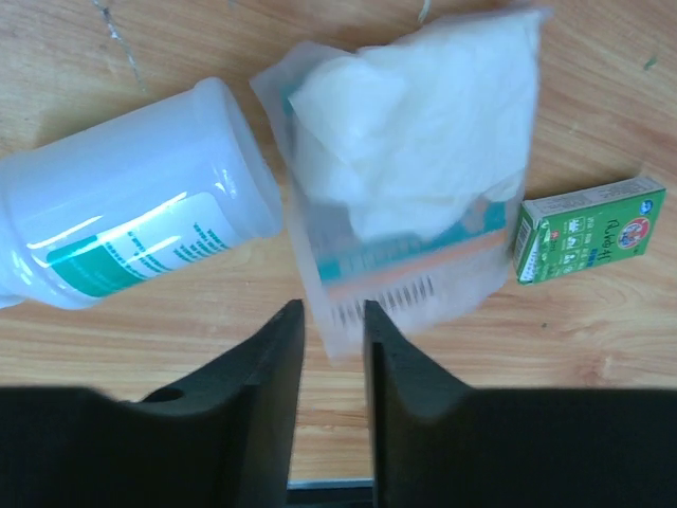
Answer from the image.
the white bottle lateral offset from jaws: 53 mm to the left
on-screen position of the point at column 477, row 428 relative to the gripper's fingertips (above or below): below
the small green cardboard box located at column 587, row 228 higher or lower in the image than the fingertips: higher
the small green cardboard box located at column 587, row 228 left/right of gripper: right
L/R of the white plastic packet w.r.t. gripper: right
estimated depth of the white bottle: 109 mm
